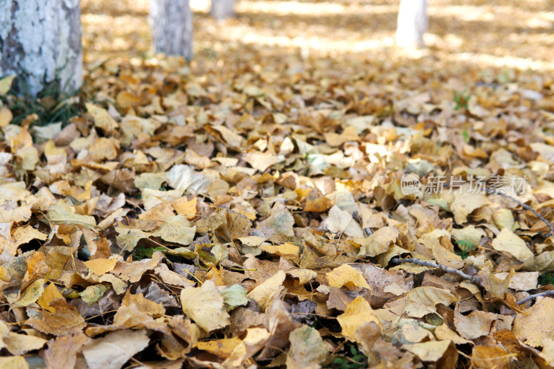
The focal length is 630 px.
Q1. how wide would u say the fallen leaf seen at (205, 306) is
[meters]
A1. approx. 0.053 m

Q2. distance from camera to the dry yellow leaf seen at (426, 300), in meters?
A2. approx. 0.698 m

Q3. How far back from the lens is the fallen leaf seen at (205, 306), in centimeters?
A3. approx. 65.1 cm

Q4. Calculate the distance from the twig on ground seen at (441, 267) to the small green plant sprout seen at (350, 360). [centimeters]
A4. approx. 18.3 cm

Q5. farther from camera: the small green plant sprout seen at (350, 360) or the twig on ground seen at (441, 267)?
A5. the twig on ground

